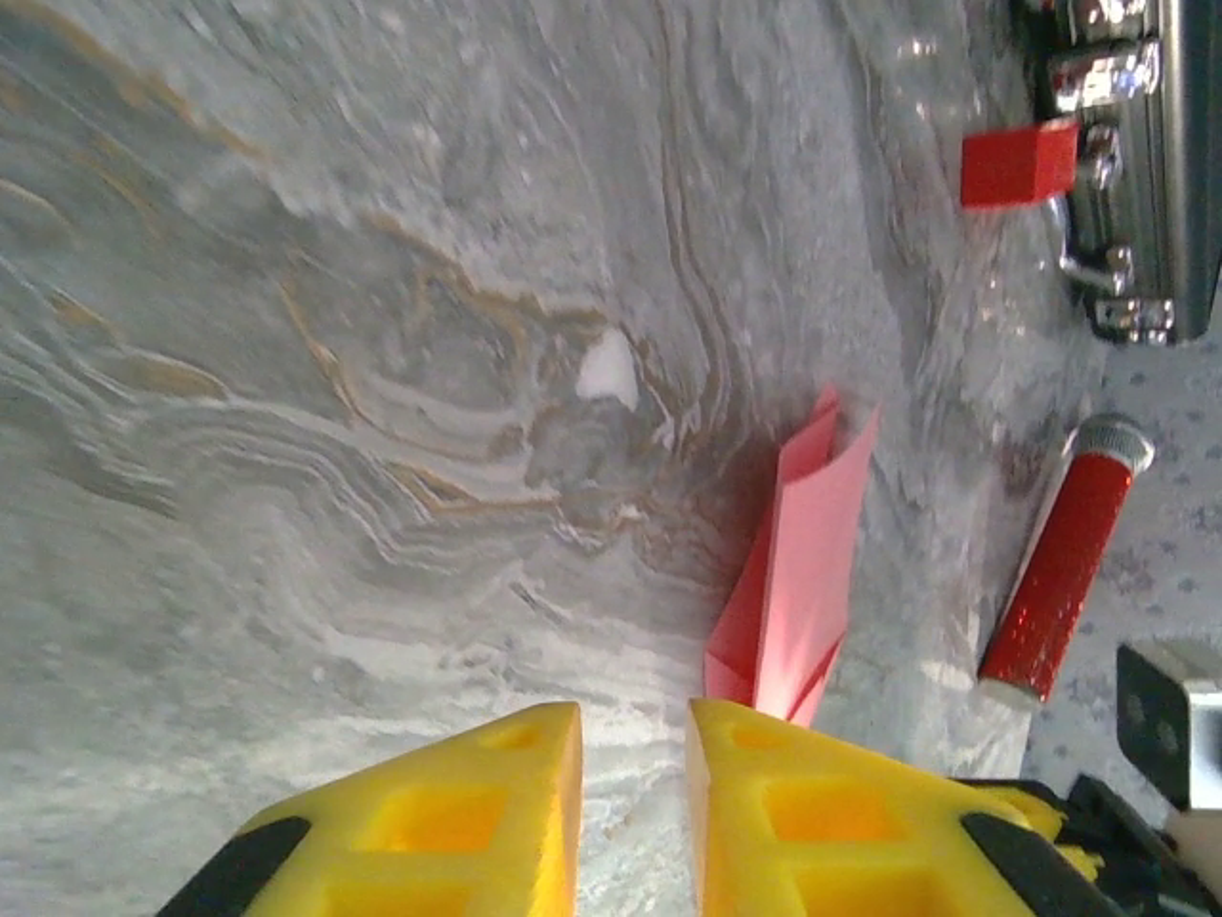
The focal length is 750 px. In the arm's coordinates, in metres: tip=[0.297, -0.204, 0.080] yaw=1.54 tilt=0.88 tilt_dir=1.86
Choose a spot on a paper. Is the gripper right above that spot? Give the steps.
Paper: pixel (812, 553)
Going straight down, the gripper lands at: (354, 605)
Gap right in the picture ~ 0.154 m
Gap up in the picture ~ -0.026 m, after correcting for the viewing angle (in raw pixels, the point is above the landing spot)
Picture right, in the arm's axes = (cos(yaw), sin(yaw)) = (cos(1.54), sin(1.54)) = (0.031, 1.000)
Picture up, in the arm's axes = (-sin(yaw), cos(yaw)) = (-1.000, 0.031)
Move = gap right * picture right + gap up * picture up = 0.154 * (0.031, 1.000) + (-0.026) * (-1.000, 0.031) = (0.031, 0.153) m
Target = tip + move = (0.297, -0.204) + (0.031, 0.153) = (0.328, -0.051) m
Length of the move = sqrt(0.031**2 + 0.153**2) = 0.156 m
Lined up (within 0.02 m)? 0.156 >= 0.02, so no
